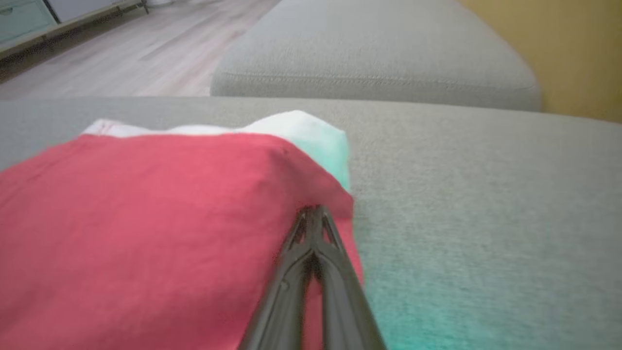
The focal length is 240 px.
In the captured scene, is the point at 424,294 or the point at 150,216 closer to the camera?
the point at 150,216

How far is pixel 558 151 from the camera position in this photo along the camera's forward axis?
17.2cm

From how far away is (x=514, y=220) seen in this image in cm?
12.4

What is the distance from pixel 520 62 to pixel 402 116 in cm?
33.4

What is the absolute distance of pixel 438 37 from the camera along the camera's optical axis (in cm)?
38.9

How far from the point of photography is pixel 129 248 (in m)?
0.07

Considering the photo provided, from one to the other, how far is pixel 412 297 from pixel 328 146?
0.252ft

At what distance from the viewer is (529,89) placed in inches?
13.47

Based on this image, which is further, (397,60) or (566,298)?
(397,60)

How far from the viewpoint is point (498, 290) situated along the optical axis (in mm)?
100

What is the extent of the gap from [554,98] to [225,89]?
0.52m

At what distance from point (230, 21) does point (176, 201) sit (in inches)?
90.82

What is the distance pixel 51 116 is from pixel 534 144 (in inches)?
17.22

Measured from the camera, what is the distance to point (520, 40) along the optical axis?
1.440ft

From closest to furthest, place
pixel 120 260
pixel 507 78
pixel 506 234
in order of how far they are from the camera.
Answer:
pixel 120 260 < pixel 506 234 < pixel 507 78

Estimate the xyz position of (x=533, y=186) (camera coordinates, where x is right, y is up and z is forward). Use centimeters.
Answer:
(13.6, 0.5, 14.3)

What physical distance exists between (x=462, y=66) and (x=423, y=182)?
309 mm

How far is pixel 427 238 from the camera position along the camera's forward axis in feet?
0.38

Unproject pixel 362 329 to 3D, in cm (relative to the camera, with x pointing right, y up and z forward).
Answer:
(1.2, -3.1, 5.5)

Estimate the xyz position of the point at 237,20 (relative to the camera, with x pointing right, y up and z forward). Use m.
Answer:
(-0.574, 1.357, 1.836)

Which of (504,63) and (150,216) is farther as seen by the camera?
(504,63)

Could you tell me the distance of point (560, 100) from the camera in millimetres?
347

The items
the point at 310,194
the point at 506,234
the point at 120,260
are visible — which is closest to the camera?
the point at 120,260
